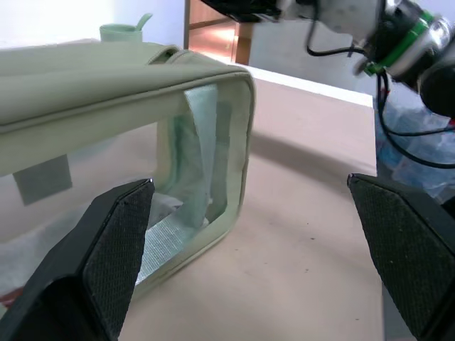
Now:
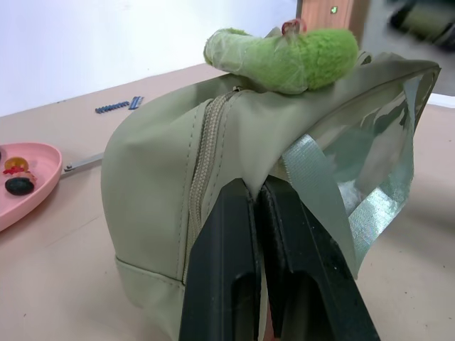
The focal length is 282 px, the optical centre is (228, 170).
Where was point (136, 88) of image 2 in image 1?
out of view
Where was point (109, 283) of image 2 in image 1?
out of view
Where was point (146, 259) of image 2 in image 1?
out of view
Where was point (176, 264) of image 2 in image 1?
out of view
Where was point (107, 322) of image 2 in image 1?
out of view
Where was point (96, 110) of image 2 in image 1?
out of view
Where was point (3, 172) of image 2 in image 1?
out of view
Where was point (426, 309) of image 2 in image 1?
[246, 259]
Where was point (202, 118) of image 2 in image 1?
out of view
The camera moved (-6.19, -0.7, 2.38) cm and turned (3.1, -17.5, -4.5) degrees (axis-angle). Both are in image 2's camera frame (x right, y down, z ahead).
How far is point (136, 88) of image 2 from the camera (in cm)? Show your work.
In image 1: out of view, so can't triangulate
Depth by eye ≈ 65.8 cm
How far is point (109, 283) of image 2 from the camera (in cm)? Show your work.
In image 1: out of view, so can't triangulate
Depth by eye ≈ 21.9 cm
